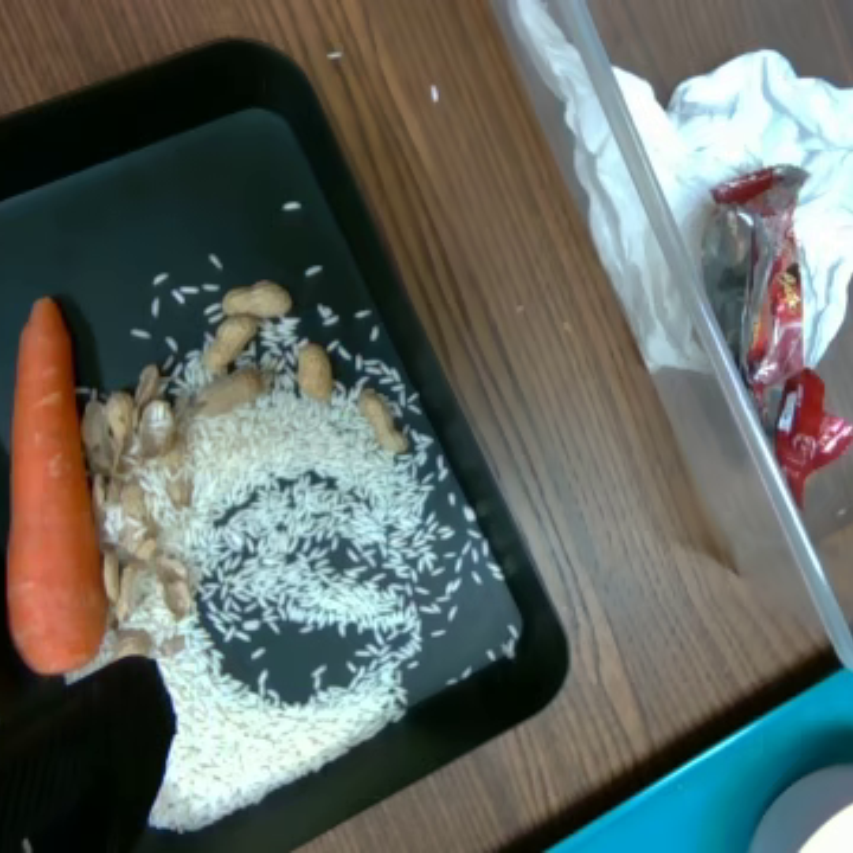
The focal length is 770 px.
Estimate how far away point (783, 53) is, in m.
0.35
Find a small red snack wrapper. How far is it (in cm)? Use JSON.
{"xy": [811, 437], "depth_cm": 31.7}
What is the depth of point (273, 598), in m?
0.31
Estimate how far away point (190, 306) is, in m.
0.30
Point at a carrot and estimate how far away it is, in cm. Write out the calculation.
Location: (58, 605)
Opposite edges: (56, 309), (56, 674)
Span in the image = 674 - 309 = 365 px
True span: about 13.2 cm
Distance from the camera = focal length * true span / span in the image = 770 * 13.2 / 365 = 27.8 cm
